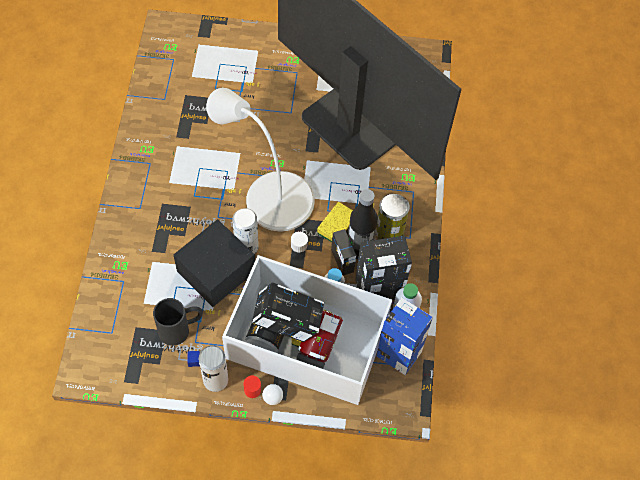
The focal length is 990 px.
Prompt: From the camera, how far is the spot at (x=517, y=323)?
Response: 2.98 meters.

Prompt: depth of the monitor at (x=369, y=84)
Response: Somewhere near 2.22 meters.

Prompt: What's the camera depth reading for the can at (x=213, y=368)?
Response: 1.97 meters from the camera.

Prompt: Range to the jar at (x=321, y=341)?
Response: Somewhere near 2.04 meters.

